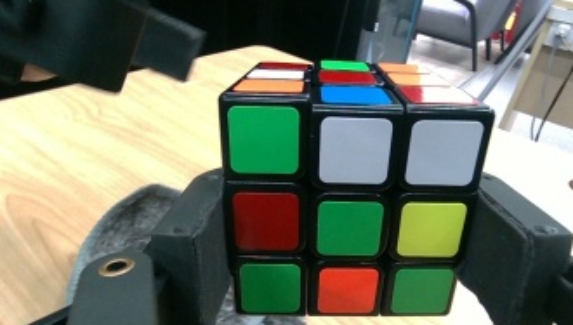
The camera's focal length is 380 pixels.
> Tell me the distance from the camera to the cube located at (x=353, y=197). Use a full sentence.
The distance from the camera to the cube located at (x=353, y=197) is 8.1 cm.
> Tell me the distance from the camera to the cloth located at (x=120, y=223). Use a full sentence.
The distance from the camera to the cloth located at (x=120, y=223) is 24.7 cm.
> Tell me the distance from the camera to the point at (x=464, y=61). Use a full sentence.
The distance from the camera to the point at (x=464, y=61) is 289.8 cm.
> Tell me the distance from the camera to the point at (x=329, y=66). Use a full sentence.
The distance from the camera to the point at (x=329, y=66) is 11.0 cm.
> Tell me the distance from the camera to the point at (x=190, y=51). Use a full sentence.
The distance from the camera to the point at (x=190, y=51) is 16.4 cm.
> Tell me the distance from the camera to the point at (x=401, y=110). Use a full sentence.
The distance from the camera to the point at (x=401, y=110) is 7.5 cm.
> Find the distance between the point at (x=374, y=216) and the camera. Use a full sentence.
From where the picture was taken, the point at (x=374, y=216) is about 8.2 cm away.
> What depth would a depth sensor at the camera report for the point at (x=431, y=188)? Use a full sentence.
From where the picture was taken, the point at (x=431, y=188) is about 8.0 cm away.
